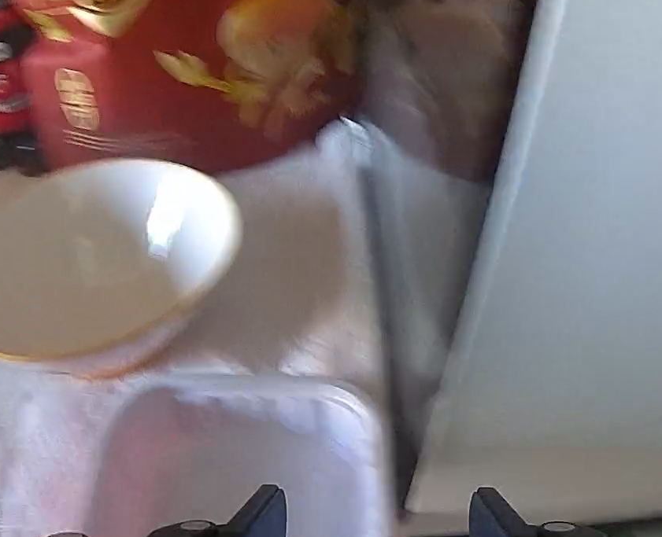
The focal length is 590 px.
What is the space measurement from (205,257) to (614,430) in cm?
19.1

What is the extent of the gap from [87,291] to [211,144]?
0.499 feet

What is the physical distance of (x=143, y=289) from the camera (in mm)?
312

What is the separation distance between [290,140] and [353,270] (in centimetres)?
18.5

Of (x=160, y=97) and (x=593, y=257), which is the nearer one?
(x=593, y=257)

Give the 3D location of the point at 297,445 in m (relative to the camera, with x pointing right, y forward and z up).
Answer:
(-0.015, 0.244, -0.075)

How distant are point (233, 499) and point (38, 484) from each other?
0.09 m

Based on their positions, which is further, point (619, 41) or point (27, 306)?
point (27, 306)

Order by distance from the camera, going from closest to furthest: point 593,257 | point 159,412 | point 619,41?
point 619,41 → point 593,257 → point 159,412

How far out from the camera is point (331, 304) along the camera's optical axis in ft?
0.95

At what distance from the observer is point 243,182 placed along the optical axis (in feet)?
1.37

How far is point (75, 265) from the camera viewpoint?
11.95 inches

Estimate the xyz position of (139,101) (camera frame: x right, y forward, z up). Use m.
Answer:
(-0.129, 0.372, 0.116)

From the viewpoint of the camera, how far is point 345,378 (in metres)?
0.25

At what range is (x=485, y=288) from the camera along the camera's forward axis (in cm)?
13.0

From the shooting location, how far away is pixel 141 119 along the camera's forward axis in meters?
0.38

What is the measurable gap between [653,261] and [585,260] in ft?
0.06

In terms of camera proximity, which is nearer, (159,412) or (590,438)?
(590,438)

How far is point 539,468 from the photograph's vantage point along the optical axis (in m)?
0.18

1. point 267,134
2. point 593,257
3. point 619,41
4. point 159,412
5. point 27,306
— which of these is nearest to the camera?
point 619,41

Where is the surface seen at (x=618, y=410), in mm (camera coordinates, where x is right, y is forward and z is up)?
(88, 160, -41)

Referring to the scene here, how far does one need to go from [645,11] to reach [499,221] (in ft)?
0.17

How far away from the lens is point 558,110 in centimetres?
10.2
